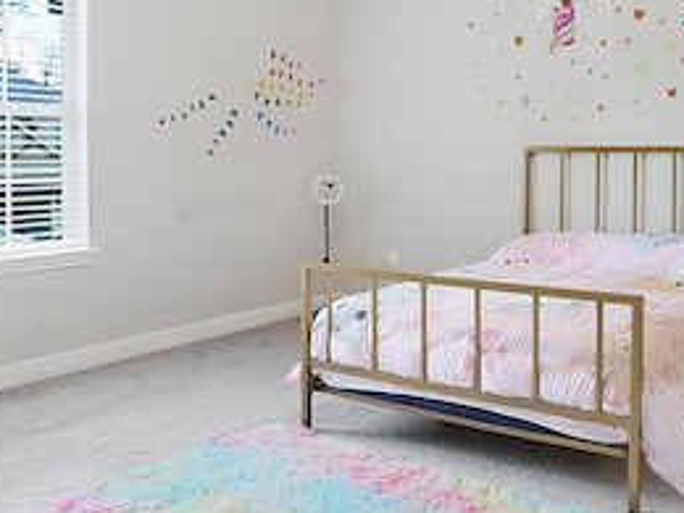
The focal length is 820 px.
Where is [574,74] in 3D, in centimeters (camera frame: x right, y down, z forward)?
(133, -103, 444)

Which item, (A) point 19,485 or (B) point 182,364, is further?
(B) point 182,364

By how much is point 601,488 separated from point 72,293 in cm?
275

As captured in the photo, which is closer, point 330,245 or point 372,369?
point 372,369

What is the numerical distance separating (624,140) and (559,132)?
40cm

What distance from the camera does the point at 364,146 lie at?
5.47 meters

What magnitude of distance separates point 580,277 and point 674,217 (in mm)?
893

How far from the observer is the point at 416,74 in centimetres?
513

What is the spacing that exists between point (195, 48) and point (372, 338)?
2311 mm

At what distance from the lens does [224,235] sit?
4.98 m

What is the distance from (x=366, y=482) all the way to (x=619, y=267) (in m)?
1.75

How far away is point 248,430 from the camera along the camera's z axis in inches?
132

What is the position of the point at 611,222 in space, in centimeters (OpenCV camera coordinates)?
(151, -19, 440)

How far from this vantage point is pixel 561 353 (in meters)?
2.71

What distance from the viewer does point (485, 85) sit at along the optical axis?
4.83 metres

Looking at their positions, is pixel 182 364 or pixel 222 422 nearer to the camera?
pixel 222 422

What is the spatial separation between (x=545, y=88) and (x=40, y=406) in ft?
9.80

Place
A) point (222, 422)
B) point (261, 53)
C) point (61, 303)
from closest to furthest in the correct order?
point (222, 422)
point (61, 303)
point (261, 53)

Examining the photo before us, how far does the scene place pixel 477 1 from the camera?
4.80 metres

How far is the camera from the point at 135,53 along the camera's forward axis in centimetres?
438

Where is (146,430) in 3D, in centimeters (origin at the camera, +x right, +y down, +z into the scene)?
(-73, 64, 345)

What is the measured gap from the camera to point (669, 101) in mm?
4103

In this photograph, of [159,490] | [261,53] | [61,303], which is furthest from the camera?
[261,53]
